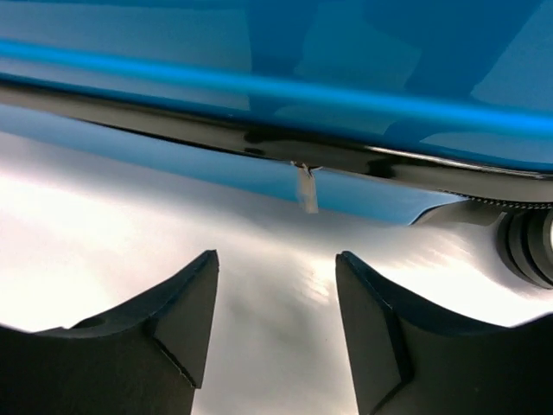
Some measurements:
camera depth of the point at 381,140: 4.0 inches
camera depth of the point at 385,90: 3.3 inches
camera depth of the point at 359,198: 6.7 inches
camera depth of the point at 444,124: 3.4 inches
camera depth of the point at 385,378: 3.3 inches
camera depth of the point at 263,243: 8.6 inches
